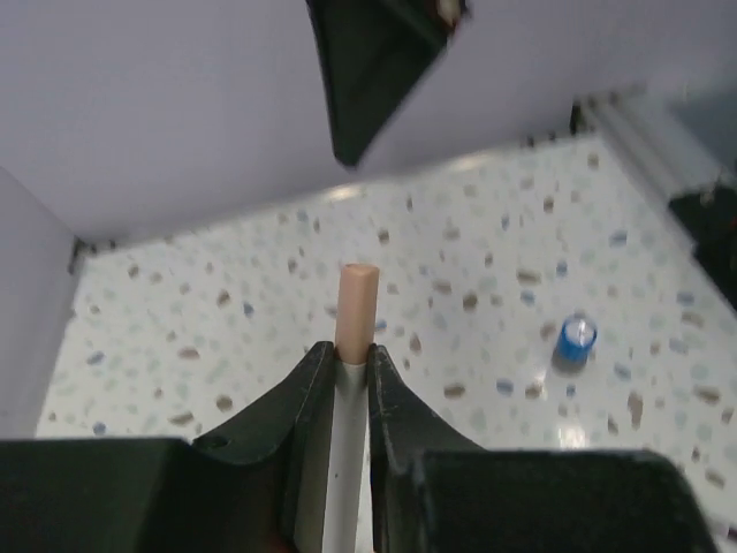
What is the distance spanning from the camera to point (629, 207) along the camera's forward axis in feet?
1.645

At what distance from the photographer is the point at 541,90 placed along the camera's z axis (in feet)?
1.907

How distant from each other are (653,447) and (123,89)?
2.075ft

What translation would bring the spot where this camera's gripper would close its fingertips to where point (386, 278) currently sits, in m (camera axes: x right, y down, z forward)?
(0.020, -0.027, 0.355)

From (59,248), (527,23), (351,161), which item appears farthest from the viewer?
(59,248)

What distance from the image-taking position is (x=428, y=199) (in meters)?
0.561

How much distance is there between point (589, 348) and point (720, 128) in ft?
1.259

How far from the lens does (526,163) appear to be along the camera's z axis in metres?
0.569

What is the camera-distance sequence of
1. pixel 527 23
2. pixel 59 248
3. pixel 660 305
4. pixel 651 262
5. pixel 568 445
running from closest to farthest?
pixel 568 445
pixel 660 305
pixel 651 262
pixel 527 23
pixel 59 248

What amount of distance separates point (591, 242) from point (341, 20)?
1.258 feet

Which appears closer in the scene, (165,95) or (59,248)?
(165,95)

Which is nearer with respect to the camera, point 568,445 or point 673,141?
point 568,445

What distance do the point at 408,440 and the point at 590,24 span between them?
1.989 ft

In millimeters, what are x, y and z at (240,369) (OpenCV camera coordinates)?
(-142, 93, 468)

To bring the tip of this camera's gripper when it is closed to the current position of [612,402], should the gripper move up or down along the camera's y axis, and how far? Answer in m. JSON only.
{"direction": "down", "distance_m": 0.082}

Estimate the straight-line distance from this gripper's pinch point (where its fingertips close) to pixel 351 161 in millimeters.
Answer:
125

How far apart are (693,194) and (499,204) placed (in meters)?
0.207

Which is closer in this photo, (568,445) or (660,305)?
(568,445)

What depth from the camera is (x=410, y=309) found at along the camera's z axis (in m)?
0.475

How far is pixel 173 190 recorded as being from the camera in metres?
0.614

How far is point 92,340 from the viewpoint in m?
0.523

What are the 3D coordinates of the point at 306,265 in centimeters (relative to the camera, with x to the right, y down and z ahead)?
(-8.2, -1.7, 53.3)

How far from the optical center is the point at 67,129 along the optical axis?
52.6 centimetres

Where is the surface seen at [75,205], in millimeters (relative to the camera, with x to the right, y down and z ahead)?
(-414, -103, 613)

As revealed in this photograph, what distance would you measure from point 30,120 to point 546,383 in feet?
2.060

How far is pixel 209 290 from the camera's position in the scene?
53.7 cm

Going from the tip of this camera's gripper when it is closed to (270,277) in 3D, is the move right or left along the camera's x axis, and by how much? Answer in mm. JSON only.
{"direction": "left", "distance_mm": 117}
